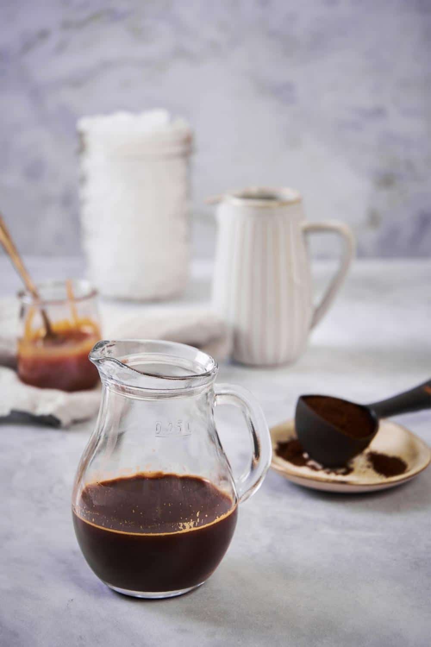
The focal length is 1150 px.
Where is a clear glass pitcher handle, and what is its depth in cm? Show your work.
Position in the image: (255, 434)
Opposite edges: (238, 387), (257, 488)
Size in pixels = sqrt((257 - 238)**2 + (488 - 387)**2) = 103 px
Real size ~ 5.6 cm
Distance from the camera = focal length * real size / size in pixels = 1150 * 5.6 / 103 = 62.5 cm
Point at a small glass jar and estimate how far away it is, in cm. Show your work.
Position in the image: (65, 340)
Opposite edges: (54, 388), (64, 281)
Size in pixels = sqrt((64 - 54)**2 + (388 - 281)**2) = 107 px
Real size ~ 8.0 cm
Distance from the camera = focal length * real size / size in pixels = 1150 * 8.0 / 107 = 86.0 cm
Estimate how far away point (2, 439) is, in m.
0.796
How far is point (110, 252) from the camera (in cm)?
108.5
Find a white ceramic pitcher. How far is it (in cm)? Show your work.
Position in the image: (269, 273)
Opposite edges: (268, 189), (272, 363)
Size in pixels = sqrt((272 - 268)**2 + (363 - 189)**2) = 174 px
Real size ~ 14.1 cm
Distance from the camera = focal length * real size / size in pixels = 1150 * 14.1 / 174 = 93.2 cm
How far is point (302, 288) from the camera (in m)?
0.929
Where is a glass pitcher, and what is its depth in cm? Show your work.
Position in the image: (161, 469)
Opposite edges: (150, 596), (171, 343)
Size in pixels = sqrt((171 - 150)**2 + (596 - 343)**2) = 254 px
Real size ~ 13.4 cm
Distance from the camera = focal length * real size / size in pixels = 1150 * 13.4 / 254 = 60.7 cm
